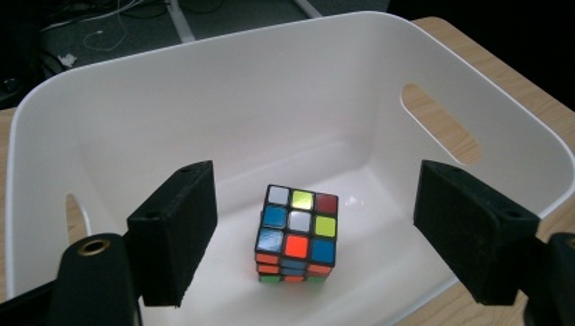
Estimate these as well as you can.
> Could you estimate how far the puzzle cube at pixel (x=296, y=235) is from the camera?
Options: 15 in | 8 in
8 in
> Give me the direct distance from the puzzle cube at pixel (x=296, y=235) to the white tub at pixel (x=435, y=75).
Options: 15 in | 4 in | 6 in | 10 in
6 in
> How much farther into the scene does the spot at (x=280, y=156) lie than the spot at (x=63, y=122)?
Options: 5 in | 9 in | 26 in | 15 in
5 in
